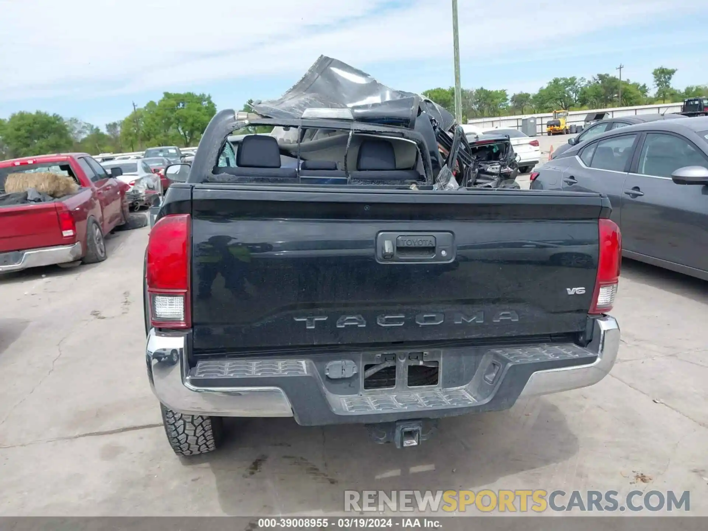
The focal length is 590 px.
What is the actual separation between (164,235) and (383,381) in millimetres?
1197

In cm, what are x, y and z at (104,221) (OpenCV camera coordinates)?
(-407, -72, 966)

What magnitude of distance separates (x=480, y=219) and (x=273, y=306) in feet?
3.32

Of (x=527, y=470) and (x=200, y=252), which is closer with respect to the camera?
(x=200, y=252)

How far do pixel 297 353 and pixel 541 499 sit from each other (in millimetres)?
1488

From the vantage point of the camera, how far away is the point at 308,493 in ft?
10.1

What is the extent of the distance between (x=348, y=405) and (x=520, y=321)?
35.8 inches

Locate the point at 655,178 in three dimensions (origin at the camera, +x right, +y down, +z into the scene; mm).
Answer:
(3195, -923, 6270)

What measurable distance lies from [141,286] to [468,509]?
18.9 ft

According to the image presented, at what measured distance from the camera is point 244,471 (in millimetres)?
3291

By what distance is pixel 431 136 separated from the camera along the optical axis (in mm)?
5203

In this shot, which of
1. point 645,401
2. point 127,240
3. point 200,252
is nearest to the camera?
point 200,252

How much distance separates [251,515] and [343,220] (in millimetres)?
1535

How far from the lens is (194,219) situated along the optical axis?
96.7 inches

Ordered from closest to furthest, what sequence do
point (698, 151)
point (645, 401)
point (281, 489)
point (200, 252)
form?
point (200, 252) → point (281, 489) → point (645, 401) → point (698, 151)

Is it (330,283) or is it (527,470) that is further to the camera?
(527,470)

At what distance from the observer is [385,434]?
2766 millimetres

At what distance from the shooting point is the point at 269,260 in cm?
250

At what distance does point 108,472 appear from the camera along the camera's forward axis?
3.32m

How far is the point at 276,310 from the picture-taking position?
255cm

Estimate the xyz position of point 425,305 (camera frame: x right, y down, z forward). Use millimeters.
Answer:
(326, 182, 2695)

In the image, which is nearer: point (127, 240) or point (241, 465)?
point (241, 465)

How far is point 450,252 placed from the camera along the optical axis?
2.66m
